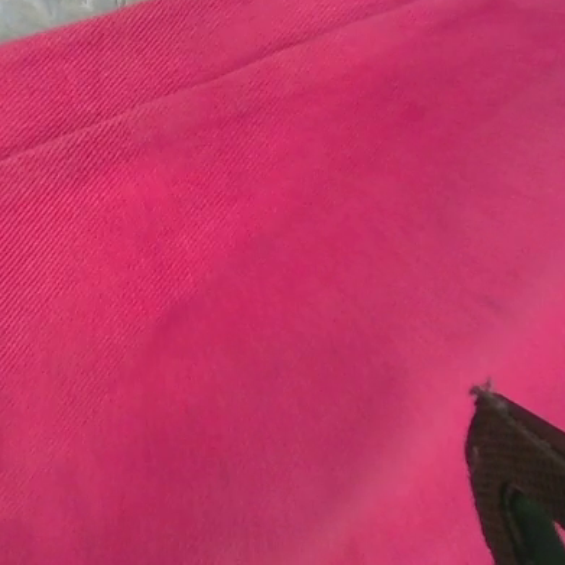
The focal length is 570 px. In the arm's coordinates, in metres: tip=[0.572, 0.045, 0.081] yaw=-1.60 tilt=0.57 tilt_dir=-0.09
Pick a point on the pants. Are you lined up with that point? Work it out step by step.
Pants: at (217, 307)
Going straight down, the gripper lands at: (208, 368)
Offset right in the image ≈ 0.002 m
Offset up in the image ≈ 0.018 m
Image right, in the arm's axes = (cos(yaw), sin(yaw)) = (cos(-1.60), sin(-1.60)) = (-0.029, -1.000)
Image up, in the arm's axes = (-sin(yaw), cos(yaw)) = (1.000, -0.029)
Move = offset right · image right + offset up · image up = 0.002 · (-0.029, -1.000) + 0.018 · (1.000, -0.029) = (0.018, -0.003) m
Target = tip + move = (0.572, 0.045) + (0.018, -0.003) = (0.590, 0.042) m
Distance to move = √(0.018² + (-0.003)²) = 0.018 m
Lined up (within 0.02 m)? 0.018 < 0.02, so yes
